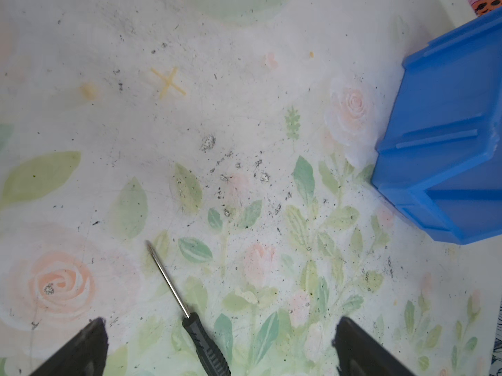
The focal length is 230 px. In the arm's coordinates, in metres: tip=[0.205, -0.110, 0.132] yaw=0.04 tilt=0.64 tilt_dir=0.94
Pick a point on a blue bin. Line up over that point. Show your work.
Blue bin: at (463, 148)
Where the gripper would land: (163, 267)
Error right in the image ≈ 0.274 m
Error up in the image ≈ 0.101 m
Image right, in the arm's axes = (cos(yaw), sin(yaw)) = (cos(0.04), sin(0.04)) = (0.999, 0.040)
Image up, in the arm's axes = (-sin(yaw), cos(yaw)) = (-0.040, 0.999)
Move = error right * image right + error up * image up = 0.274 * (0.999, 0.040) + 0.101 * (-0.040, 0.999) = (0.270, 0.112) m
Target = tip + move = (0.205, -0.110) + (0.270, 0.112) = (0.475, 0.002) m
Length of the move = sqrt(0.270^2 + 0.112^2) = 0.292 m
Lined up already (within 0.02 m)? 0.292 >= 0.02, so no
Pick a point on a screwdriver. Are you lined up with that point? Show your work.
Screwdriver: at (211, 357)
Where the gripper would land: (163, 267)
Error right in the image ≈ 0.040 m
Error up in the image ≈ -0.077 m
Image right, in the arm's axes = (cos(yaw), sin(yaw)) = (cos(0.04), sin(0.04)) = (0.999, 0.040)
Image up, in the arm's axes = (-sin(yaw), cos(yaw)) = (-0.040, 0.999)
Move = error right * image right + error up * image up = 0.040 * (0.999, 0.040) + (-0.077) * (-0.040, 0.999) = (0.043, -0.075) m
Target = tip + move = (0.205, -0.110) + (0.043, -0.075) = (0.248, -0.185) m
Length of the move = sqrt(0.043^2 + (-0.075)^2) = 0.086 m
Lined up (within 0.02 m)? 0.086 >= 0.02, so no
